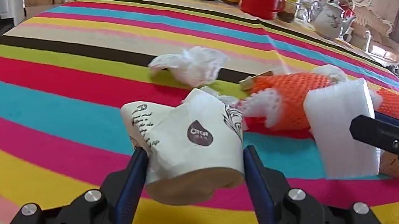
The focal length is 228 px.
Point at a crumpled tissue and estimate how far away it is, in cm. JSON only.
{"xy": [193, 68], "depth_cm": 29.6}
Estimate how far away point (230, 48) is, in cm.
47.0
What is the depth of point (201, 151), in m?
0.10
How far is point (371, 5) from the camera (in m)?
3.36
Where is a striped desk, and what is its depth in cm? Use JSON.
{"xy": [42, 119], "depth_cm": 21.4}
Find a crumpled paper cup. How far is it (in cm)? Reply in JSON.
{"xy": [186, 139], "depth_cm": 10.1}
